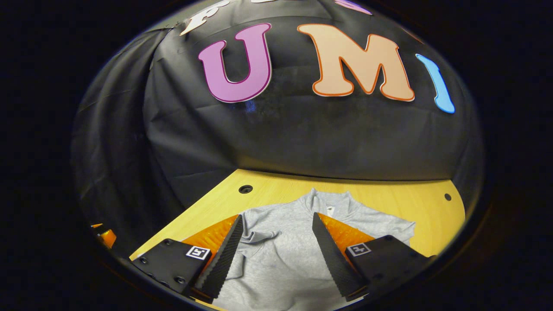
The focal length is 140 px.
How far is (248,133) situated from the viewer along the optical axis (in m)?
0.498

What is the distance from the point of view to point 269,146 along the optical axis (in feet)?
1.682

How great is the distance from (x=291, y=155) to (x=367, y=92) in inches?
14.49

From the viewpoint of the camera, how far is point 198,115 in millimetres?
475

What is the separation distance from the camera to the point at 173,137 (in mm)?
526

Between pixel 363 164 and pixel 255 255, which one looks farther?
pixel 363 164

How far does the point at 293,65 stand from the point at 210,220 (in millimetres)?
615

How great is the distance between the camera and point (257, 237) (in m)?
0.254

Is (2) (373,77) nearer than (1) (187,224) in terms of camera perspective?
Yes

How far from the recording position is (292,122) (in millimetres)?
439

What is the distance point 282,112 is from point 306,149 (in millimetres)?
167

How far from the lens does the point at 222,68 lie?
0.362 meters

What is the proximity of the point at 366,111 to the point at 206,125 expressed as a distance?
58.7cm

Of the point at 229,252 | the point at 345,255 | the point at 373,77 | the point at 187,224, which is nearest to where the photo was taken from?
the point at 345,255

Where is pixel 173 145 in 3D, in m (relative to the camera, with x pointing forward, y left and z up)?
(0.548, 0.522, 0.074)

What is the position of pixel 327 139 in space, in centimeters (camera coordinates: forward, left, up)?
(43.3, -16.6, 7.3)

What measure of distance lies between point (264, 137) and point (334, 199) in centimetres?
33.7

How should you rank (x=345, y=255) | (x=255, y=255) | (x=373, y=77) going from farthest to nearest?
1. (x=373, y=77)
2. (x=255, y=255)
3. (x=345, y=255)

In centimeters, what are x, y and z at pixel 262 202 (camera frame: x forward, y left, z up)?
(43.4, 4.9, -16.2)

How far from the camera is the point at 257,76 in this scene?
368 mm

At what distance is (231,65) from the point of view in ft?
1.160

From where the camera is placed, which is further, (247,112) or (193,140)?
(193,140)

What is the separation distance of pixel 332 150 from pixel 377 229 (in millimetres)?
322
